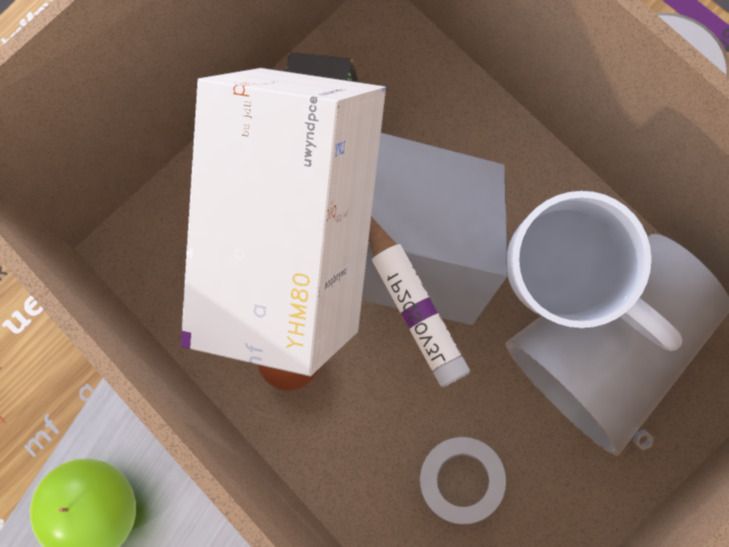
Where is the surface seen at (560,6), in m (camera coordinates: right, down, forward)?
(0.102, -0.138, 0.561)

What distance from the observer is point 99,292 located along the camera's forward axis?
659mm

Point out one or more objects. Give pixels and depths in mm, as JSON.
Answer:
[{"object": "cup", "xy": [621, 353], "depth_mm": 600}, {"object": "marker", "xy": [416, 307], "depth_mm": 555}]

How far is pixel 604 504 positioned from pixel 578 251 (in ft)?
0.548

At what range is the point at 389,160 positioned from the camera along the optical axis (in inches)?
23.96

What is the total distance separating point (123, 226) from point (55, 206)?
2.73 inches

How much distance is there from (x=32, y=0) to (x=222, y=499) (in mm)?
464

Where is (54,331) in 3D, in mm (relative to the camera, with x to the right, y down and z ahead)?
(-208, 39, 727)

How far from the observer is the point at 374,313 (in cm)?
70.6

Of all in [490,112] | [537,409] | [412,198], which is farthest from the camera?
[490,112]

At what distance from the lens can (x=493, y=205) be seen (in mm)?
613

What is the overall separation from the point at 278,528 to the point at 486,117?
1.098 ft

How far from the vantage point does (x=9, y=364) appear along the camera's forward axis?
72.5 centimetres

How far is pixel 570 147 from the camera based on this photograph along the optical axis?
713 millimetres

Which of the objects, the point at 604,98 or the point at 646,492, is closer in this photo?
the point at 604,98

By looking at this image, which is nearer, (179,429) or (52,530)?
(179,429)

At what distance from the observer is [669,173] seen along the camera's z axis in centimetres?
61.3

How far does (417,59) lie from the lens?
2.435 ft
